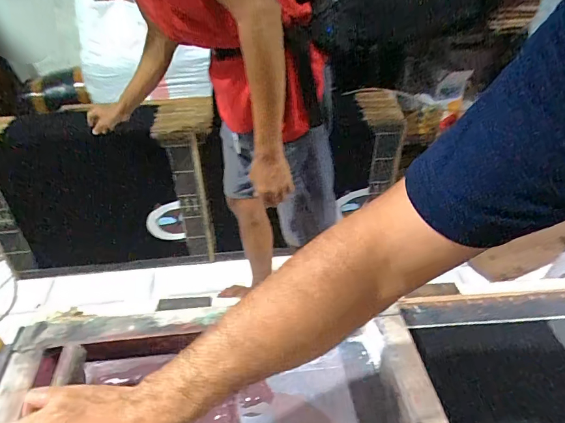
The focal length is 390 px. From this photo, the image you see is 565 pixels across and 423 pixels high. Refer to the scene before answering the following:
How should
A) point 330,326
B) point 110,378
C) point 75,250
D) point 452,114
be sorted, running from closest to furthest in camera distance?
point 330,326
point 110,378
point 75,250
point 452,114

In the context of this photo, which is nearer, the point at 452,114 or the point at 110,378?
the point at 110,378

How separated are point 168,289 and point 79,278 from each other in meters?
0.363

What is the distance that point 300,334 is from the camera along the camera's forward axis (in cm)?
31.5

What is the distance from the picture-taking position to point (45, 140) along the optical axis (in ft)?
4.302

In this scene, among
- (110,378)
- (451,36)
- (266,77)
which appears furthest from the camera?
(451,36)

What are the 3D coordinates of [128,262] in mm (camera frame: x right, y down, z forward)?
(-639, 211, 1598)

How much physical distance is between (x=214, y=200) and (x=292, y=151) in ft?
2.189

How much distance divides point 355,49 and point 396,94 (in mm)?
662

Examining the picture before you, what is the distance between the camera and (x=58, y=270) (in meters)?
1.539

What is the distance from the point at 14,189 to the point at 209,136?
0.730m

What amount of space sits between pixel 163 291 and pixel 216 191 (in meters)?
0.582

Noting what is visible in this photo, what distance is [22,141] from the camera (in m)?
1.292

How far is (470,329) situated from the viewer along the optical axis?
1.772 ft

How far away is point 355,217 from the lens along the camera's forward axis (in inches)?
12.93

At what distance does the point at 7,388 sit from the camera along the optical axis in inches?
16.63

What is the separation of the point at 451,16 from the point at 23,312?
6.621ft

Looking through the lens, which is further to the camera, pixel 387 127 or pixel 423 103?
pixel 423 103

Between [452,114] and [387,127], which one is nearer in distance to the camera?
[387,127]

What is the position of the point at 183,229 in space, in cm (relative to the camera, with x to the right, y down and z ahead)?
(-37.6, 6.8, 147.6)

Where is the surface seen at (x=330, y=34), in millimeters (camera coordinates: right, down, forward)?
(100, -376, 839)

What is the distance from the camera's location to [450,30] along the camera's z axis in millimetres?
1648

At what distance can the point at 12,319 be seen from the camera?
1.471m
